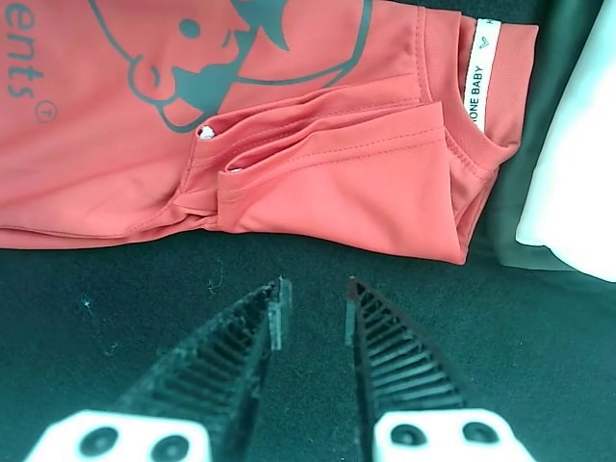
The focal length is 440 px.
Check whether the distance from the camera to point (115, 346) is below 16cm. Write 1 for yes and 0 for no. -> 0
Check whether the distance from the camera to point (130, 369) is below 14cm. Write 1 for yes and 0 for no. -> 0
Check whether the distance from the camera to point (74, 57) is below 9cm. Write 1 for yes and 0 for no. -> 0
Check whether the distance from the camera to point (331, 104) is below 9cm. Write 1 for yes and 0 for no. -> 0
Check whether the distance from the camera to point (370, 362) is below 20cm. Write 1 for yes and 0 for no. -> 1
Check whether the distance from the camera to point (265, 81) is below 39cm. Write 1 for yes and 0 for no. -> 1
